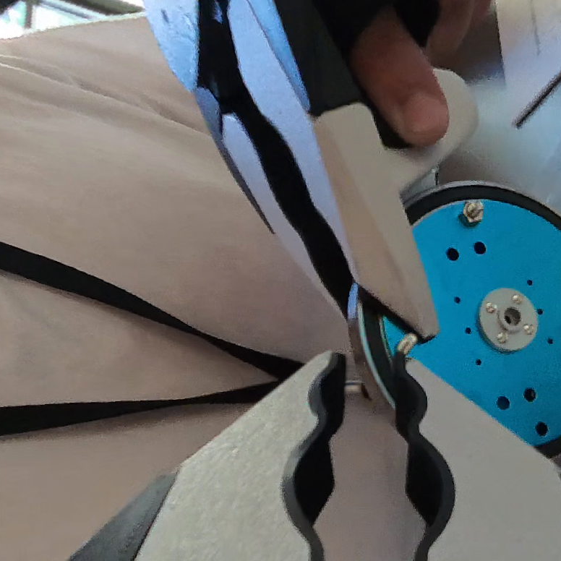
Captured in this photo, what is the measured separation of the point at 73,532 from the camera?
0.835 feet

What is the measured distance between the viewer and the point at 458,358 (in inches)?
6.66

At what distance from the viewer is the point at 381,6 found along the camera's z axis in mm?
165

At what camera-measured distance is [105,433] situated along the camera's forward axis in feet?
0.94

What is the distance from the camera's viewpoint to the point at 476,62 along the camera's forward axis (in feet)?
1.06

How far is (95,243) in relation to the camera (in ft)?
1.10

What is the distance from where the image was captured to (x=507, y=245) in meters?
0.18

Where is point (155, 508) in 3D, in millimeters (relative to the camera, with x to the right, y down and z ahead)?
(-19, 35, 87)

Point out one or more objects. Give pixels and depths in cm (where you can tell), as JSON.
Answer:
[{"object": "rim screw", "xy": [405, 343]}, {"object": "blue wheel", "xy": [501, 322], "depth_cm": 17.2}]

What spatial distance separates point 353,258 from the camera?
0.547 feet
